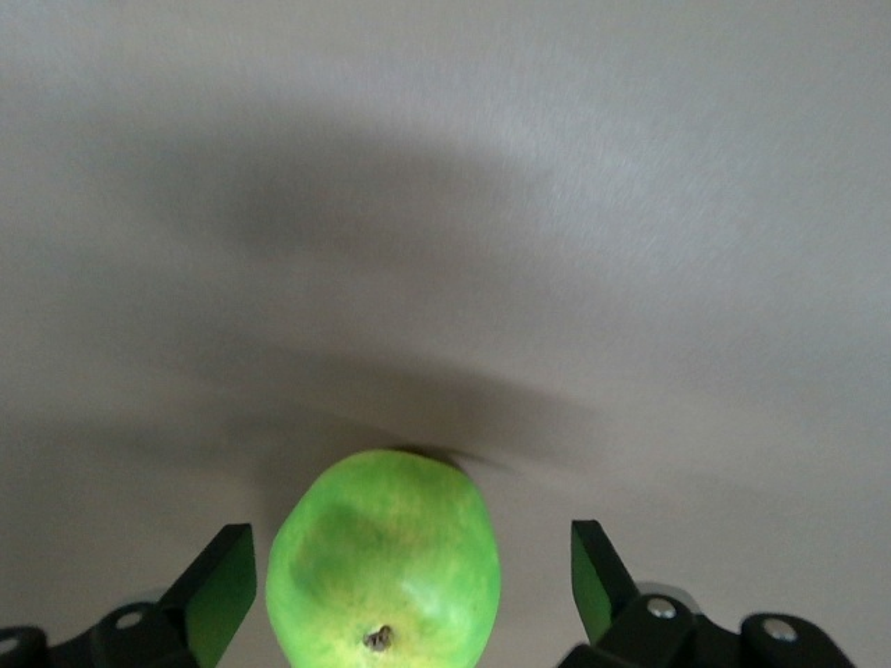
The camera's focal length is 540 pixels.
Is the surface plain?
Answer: Yes, the surface is plain.
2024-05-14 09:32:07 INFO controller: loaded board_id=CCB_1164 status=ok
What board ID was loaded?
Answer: The loaded board ID was CCB_1164.
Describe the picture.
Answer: A round green fruit sits on a plain grey surface between the black jaws of a gripper, with soft shadows behind it.
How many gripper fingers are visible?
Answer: Two gripper fingers are visible.
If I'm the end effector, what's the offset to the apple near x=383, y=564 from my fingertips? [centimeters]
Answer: 0.8 cm to the left, 0.4 cm down and 1.1 cm back
